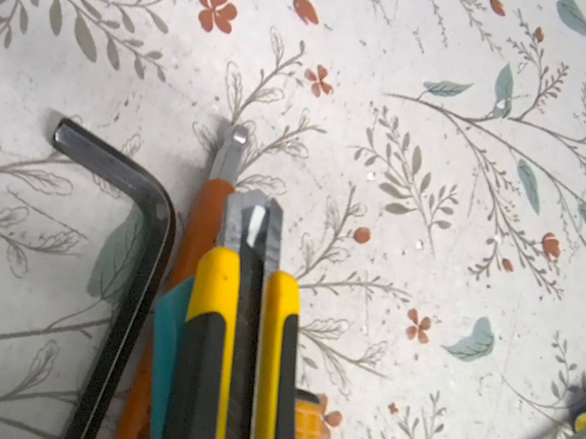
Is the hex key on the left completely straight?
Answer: No, the hex key has a bend near its top end.
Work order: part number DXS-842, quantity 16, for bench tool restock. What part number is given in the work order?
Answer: The part number in the work order is DXS-842.
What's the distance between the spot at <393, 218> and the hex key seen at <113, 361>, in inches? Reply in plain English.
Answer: I get 4.9 inches.
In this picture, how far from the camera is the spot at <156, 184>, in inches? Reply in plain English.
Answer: Depth: 6.3 inches.
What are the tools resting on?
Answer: A light surface with a floral print
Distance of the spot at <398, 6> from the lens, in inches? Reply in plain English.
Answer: It's about 10.0 inches away.
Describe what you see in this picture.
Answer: Several hand tools are grouped at the lower left on a pale surface printed with leaves, sprigs and small flowers. There is a dark, bent hex key, a long orange item with a metal tip, and a tool with yellow and black handles and a metal head. Part of another yellow and dark item shows at the lower right edge.
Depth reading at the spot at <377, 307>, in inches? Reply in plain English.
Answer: 8.1 inches.
